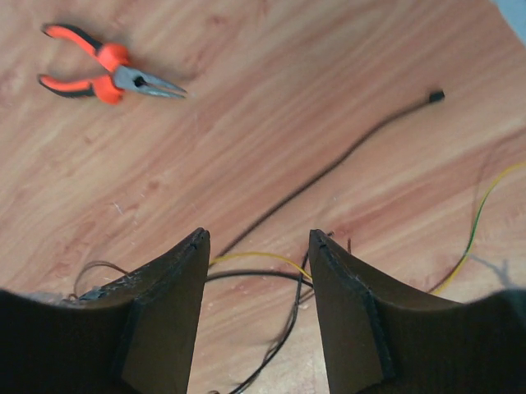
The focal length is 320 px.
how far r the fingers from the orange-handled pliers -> The gap from the gripper tips to the orange-handled pliers is around 7.5 inches.
